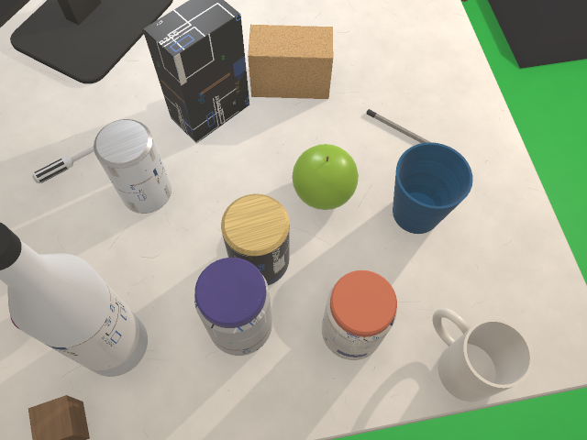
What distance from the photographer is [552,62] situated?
1633 mm

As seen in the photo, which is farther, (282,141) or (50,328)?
(282,141)

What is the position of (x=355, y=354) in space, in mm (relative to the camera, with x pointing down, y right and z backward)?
(147, 68, -597)

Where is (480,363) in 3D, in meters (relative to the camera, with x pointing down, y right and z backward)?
(0.165, 0.215, -0.628)

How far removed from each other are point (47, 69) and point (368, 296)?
0.60 metres

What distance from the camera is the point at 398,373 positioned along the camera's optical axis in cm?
62.6

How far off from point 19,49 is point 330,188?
0.53m

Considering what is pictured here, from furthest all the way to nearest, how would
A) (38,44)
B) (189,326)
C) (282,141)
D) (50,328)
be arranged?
(38,44)
(282,141)
(189,326)
(50,328)

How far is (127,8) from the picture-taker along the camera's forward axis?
855mm

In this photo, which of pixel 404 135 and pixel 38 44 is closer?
pixel 404 135

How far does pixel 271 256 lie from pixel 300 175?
0.416 ft

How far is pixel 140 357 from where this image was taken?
0.63 m

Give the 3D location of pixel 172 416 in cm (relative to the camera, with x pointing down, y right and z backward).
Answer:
(21.8, -13.4, -60.4)

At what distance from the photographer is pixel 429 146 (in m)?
0.65

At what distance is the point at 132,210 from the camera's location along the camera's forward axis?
2.314 ft

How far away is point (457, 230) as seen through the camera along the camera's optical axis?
0.71 metres

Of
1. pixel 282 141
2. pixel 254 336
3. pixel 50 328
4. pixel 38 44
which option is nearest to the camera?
pixel 50 328

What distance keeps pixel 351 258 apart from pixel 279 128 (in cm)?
21.8

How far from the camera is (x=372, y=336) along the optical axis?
54.2cm

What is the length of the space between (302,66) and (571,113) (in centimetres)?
114.9

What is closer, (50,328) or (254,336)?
(50,328)

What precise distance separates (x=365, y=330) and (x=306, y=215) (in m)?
0.22

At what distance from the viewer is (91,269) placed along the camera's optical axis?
47.8 cm
